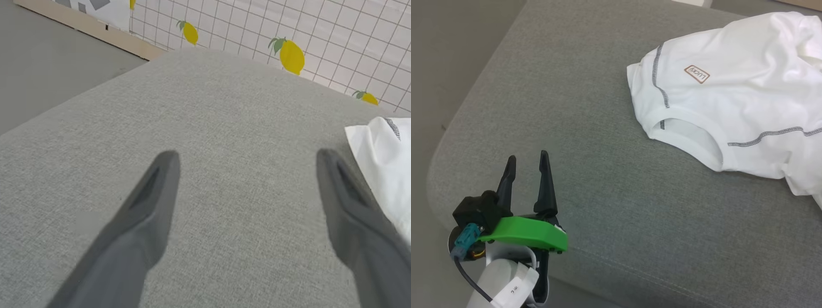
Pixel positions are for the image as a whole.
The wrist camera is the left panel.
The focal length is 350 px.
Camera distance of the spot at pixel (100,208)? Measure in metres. I'd say 0.258 m.
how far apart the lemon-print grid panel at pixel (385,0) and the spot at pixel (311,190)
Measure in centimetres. approx 74.4 cm
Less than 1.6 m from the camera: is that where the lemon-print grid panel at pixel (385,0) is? Yes
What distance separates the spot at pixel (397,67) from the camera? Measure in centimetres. 86.3 cm.
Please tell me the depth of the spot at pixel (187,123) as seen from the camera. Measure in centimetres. Roughly 35.1 cm.
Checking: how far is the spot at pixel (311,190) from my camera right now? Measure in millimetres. The camera is 295 mm from the spot at pixel (311,190).
